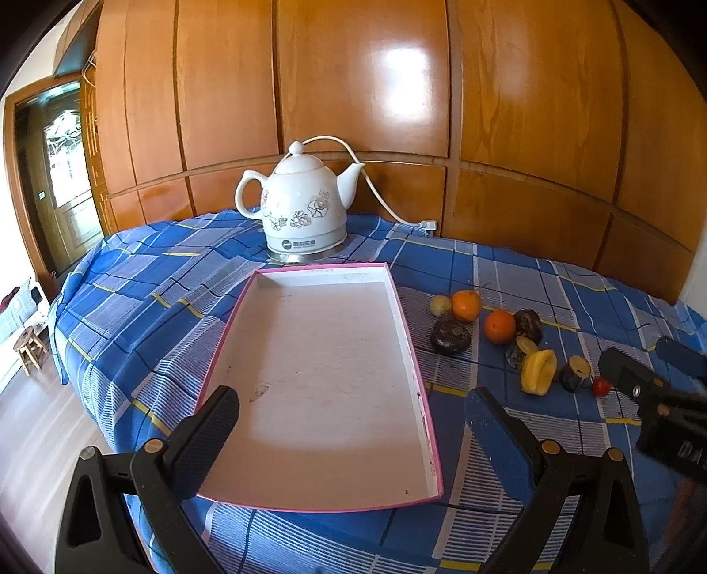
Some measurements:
estimated depth of the spot at x=187, y=410 = 21.5 cm
the spot at x=307, y=304 depth estimate = 34.4 cm
viewer distance to the spot at x=492, y=398 = 9.0 cm
the spot at x=497, y=209 observed depth = 47.0 cm
